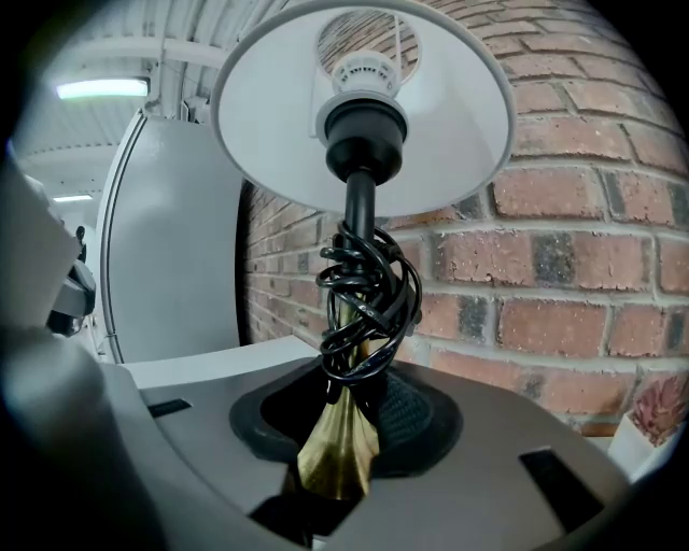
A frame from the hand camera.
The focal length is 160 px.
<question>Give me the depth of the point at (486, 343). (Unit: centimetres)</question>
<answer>11.8 cm or so.</answer>
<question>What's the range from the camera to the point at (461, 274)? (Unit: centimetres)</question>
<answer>Maybe 13.6 cm.</answer>
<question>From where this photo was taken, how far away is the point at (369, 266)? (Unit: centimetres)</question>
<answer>Roughly 8.7 cm from the viewpoint.</answer>
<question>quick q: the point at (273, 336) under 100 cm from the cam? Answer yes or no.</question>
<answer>Yes.</answer>
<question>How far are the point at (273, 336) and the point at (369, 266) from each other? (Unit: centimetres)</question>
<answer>About 48.4 cm, straight-line.</answer>
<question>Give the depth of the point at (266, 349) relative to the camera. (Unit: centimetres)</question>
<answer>Its depth is about 28.9 cm.</answer>
